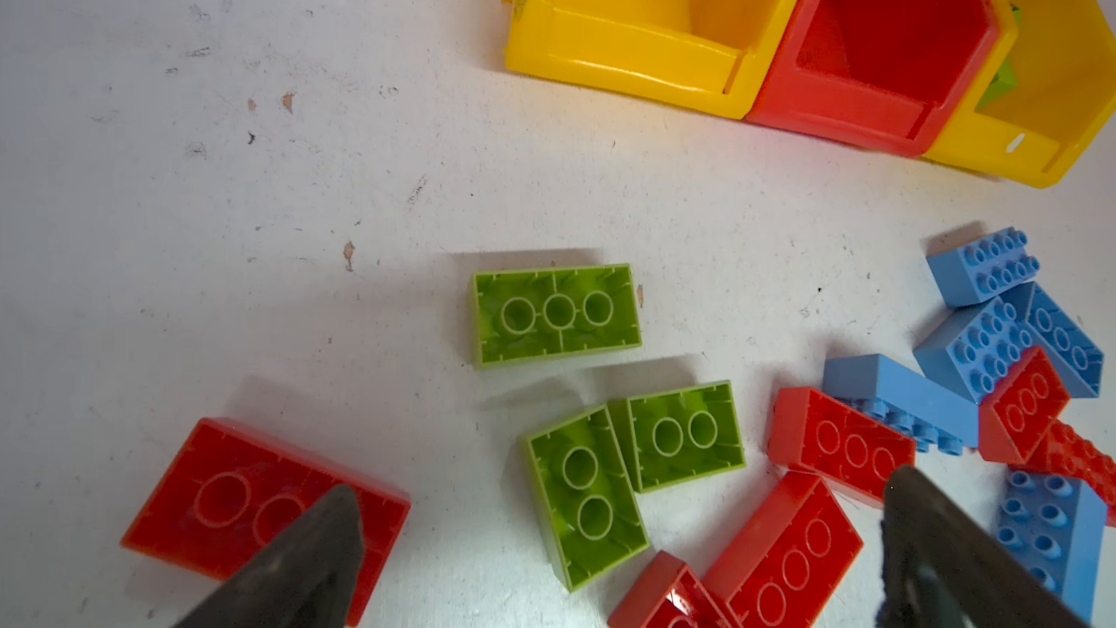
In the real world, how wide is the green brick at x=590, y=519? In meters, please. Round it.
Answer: 0.03 meters
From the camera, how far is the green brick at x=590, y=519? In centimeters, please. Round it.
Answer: 16 centimeters
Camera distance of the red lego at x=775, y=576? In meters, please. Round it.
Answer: 0.18 meters
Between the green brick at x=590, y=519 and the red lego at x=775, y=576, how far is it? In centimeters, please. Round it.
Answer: 8 centimeters
